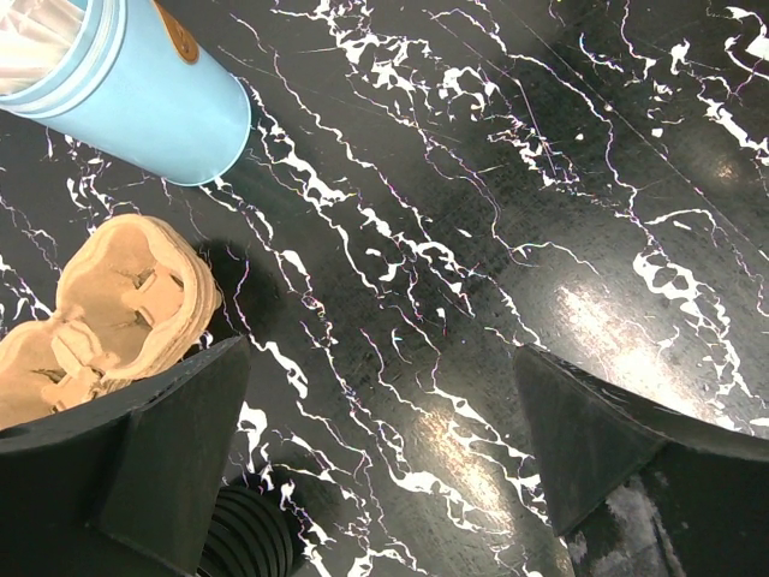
Imagine arms parked at each side of the frame. Which arm, right or left, would need to stretch more to reach the light-blue cup? Right.
If the next step is grabbing the light-blue cup, which way, right or left in the camera image, should the gripper head? Left.
When packing items in order from the camera's right side to its left side, would the gripper be packed after the tan pulp cup carrier? No.
